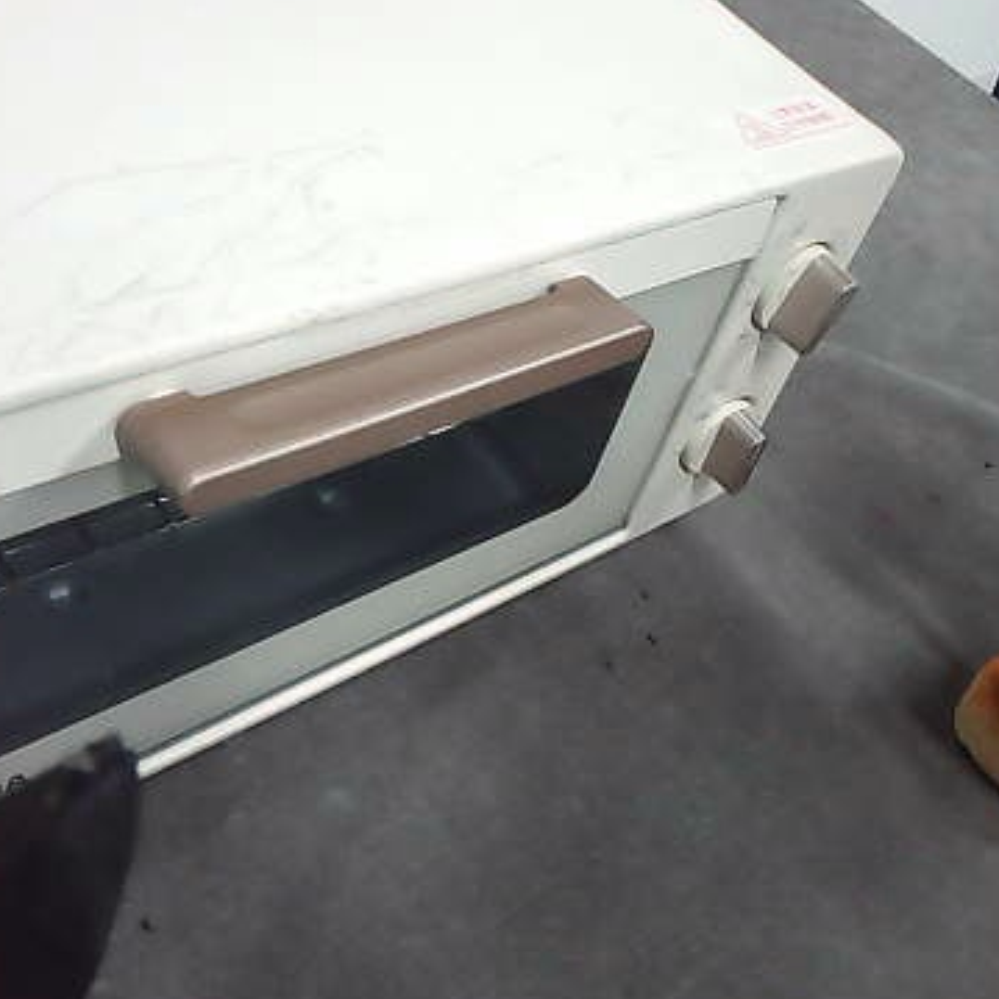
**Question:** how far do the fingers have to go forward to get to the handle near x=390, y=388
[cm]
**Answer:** 16.8 cm from the fingertips.

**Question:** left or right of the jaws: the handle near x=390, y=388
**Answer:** Left, I think.

